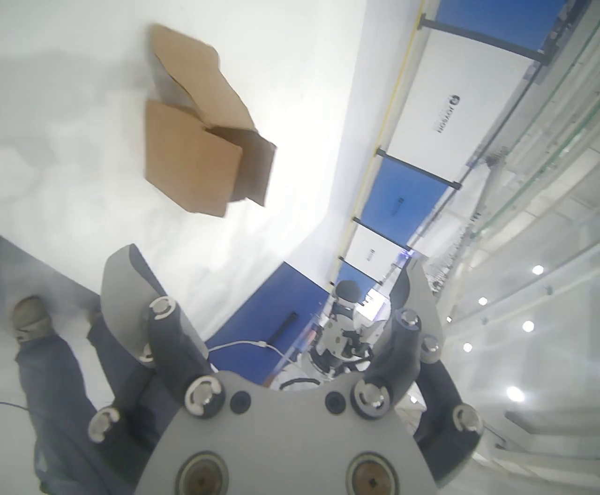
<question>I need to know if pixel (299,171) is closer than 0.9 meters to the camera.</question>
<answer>Yes</answer>
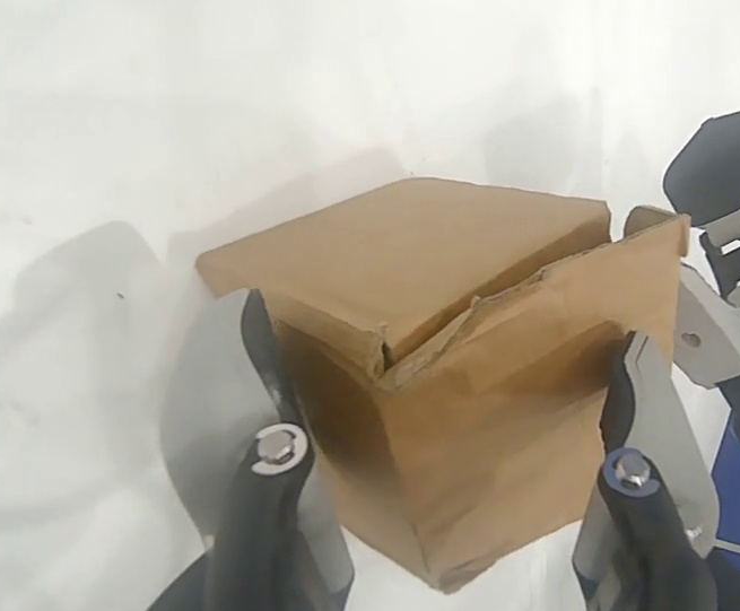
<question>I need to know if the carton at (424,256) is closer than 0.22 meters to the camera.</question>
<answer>Yes</answer>
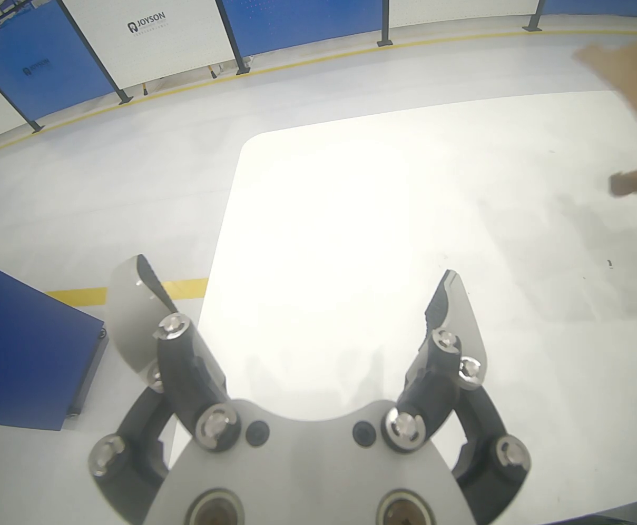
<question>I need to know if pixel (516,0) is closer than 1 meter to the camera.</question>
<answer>No</answer>
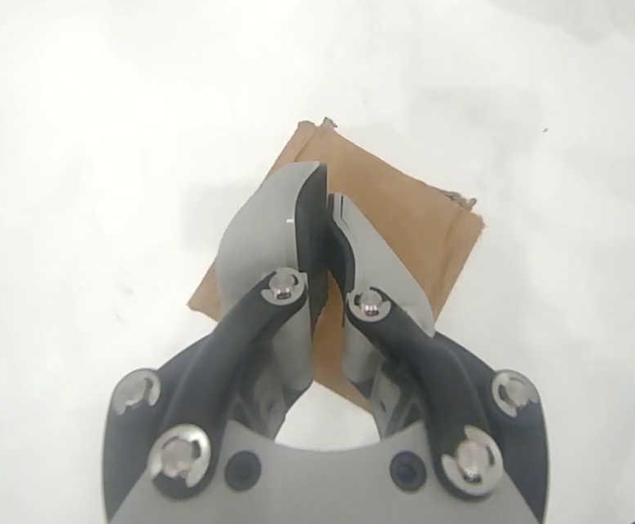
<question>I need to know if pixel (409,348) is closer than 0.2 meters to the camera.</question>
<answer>Yes</answer>
